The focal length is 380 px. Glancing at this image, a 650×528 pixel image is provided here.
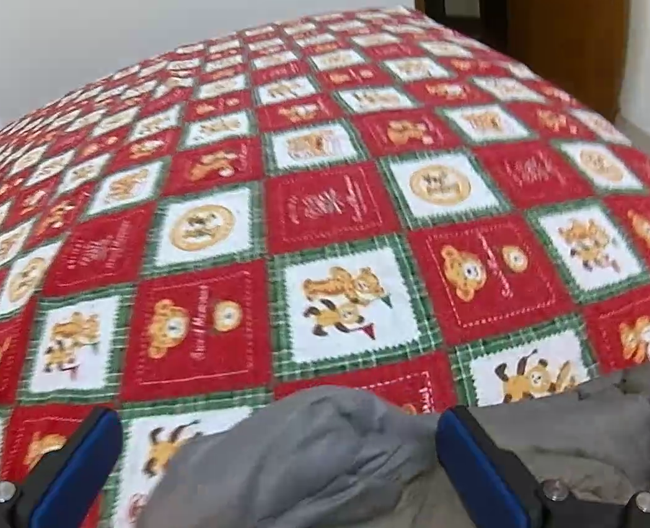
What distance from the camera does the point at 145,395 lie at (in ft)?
0.591

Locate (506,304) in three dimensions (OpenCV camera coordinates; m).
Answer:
(0.105, 0.021, 0.198)

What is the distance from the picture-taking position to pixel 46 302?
23.2cm

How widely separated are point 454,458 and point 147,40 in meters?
1.937

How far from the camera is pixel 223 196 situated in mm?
292

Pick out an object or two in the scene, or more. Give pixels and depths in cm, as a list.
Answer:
- bedspread [337,227]: 25.5 cm

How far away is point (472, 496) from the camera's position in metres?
0.078

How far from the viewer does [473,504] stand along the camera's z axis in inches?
3.01

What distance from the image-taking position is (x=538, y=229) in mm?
236

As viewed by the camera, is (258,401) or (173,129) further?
(173,129)

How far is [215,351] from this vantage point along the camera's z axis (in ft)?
0.648

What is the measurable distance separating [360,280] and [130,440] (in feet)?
0.517

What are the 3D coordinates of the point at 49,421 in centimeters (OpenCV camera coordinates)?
(-16.4, 9.3, 16.8)

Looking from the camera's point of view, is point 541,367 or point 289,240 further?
point 289,240

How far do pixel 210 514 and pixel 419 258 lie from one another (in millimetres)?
181

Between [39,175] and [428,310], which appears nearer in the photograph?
[428,310]

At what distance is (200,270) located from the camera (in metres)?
0.241

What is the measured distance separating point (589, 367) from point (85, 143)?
0.638m
